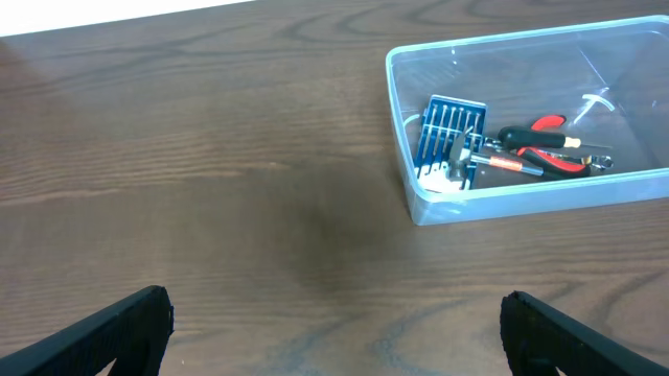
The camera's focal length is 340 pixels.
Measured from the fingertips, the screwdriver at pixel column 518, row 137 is 35.2 centimeters away.
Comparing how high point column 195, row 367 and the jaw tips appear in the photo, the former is lower.
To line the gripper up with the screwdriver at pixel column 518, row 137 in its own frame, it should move 20.0 centimeters right and 4.1 centimeters down.
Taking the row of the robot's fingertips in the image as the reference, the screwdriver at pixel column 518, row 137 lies above it.
